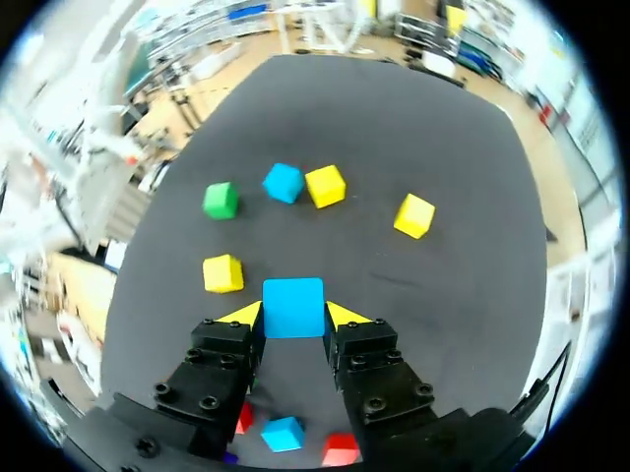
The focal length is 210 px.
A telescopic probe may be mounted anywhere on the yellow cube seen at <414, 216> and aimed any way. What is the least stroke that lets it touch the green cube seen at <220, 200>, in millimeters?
180
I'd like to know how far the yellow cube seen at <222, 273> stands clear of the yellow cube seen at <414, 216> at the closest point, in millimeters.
168
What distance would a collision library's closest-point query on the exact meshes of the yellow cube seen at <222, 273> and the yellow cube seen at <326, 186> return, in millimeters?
100
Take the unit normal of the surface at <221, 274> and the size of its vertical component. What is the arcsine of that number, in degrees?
88
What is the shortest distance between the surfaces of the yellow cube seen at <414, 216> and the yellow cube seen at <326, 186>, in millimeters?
60
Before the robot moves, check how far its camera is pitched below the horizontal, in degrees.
70
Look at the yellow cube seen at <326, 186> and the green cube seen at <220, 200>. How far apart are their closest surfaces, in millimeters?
85
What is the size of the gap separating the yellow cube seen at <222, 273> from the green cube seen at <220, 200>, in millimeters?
55
